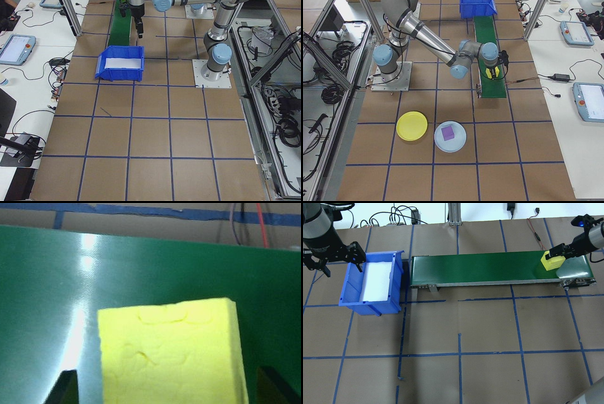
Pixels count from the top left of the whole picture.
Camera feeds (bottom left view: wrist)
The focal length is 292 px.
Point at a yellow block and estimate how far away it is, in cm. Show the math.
Location: (171, 360)
Opposite edges: (102, 366), (242, 358)
Apparent size = sqrt((242 - 102)^2 + (366 - 358)^2) = 140 px
Physical size ≈ 6.9 cm
Distance = focal length * physical size / apparent size = 292 * 6.9 / 140 = 14.4 cm
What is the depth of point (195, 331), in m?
0.138
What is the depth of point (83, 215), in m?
0.299
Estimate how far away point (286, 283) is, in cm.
16.7
